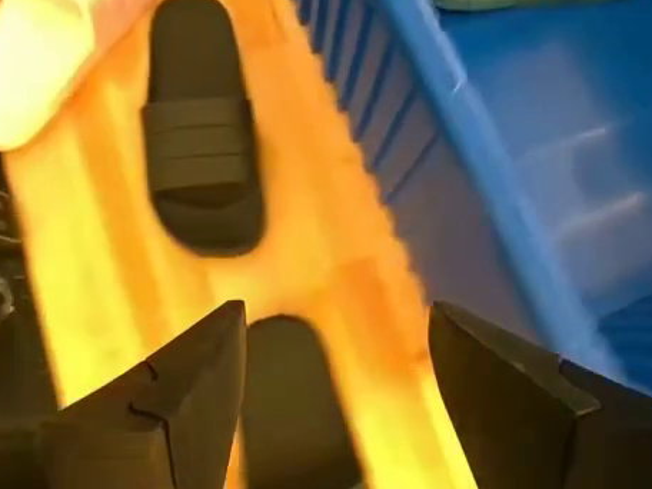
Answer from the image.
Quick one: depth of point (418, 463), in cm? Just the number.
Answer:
36.9
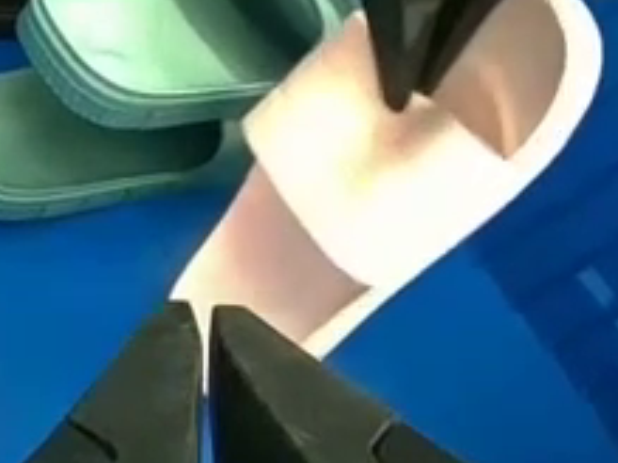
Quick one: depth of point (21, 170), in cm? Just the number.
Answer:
44.3
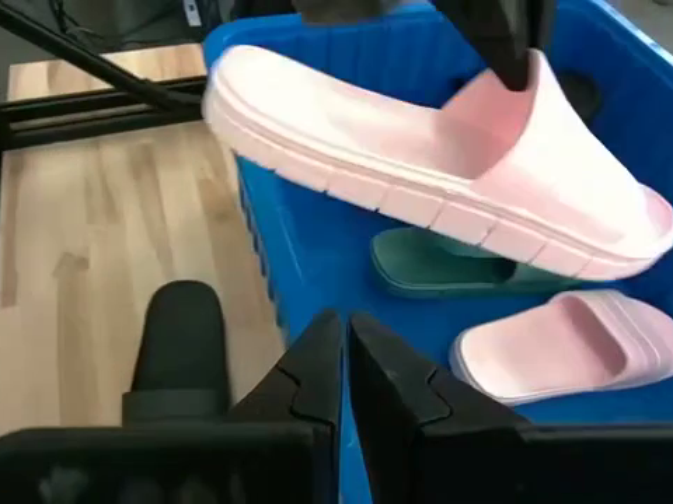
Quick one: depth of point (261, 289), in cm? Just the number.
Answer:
49.5
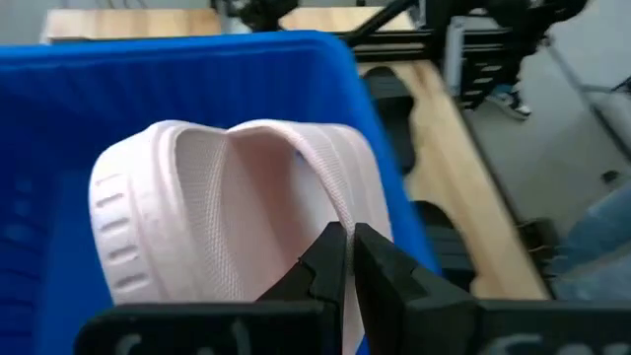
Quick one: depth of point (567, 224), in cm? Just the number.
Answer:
157.8
